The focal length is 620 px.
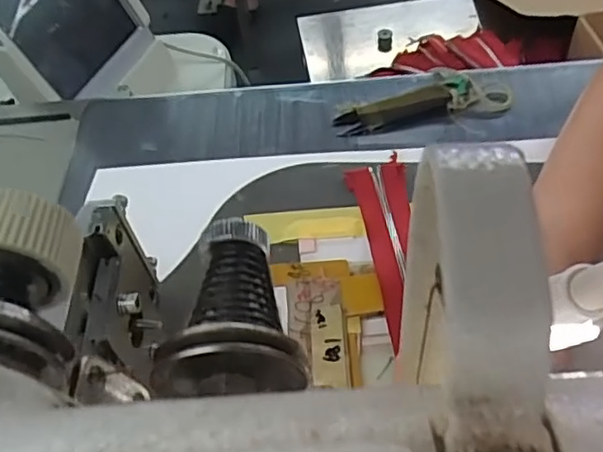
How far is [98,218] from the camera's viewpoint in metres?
0.273

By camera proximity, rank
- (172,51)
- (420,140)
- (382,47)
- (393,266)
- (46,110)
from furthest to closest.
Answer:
(382,47)
(172,51)
(46,110)
(420,140)
(393,266)

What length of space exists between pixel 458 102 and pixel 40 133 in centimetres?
32.6

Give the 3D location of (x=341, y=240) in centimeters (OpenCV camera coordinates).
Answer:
(2.5, 0.9, 38.7)

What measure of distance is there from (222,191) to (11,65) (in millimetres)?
250

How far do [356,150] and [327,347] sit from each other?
159 mm

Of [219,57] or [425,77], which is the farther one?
[219,57]

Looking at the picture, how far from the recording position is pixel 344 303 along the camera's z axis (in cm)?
35.2

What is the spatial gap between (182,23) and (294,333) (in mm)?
2049

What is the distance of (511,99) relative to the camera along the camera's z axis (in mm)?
446

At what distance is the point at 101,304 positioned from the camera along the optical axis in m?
0.262

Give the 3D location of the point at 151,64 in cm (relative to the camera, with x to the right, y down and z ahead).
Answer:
(-16.2, -17.5, 68.0)

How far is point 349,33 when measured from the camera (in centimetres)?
98.8

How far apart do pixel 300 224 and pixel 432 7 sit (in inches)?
27.58

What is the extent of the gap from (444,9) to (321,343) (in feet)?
2.542

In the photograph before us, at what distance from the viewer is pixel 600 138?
1.170ft

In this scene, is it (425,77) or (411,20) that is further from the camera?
(411,20)

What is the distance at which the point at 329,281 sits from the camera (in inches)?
14.23

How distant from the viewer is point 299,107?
0.477 m

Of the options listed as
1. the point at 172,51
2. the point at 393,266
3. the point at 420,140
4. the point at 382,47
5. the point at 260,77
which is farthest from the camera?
the point at 260,77

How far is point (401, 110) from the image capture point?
17.51 inches

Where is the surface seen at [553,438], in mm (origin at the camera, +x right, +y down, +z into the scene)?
(25, 21, 59)

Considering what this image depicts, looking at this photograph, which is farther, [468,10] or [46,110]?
[468,10]
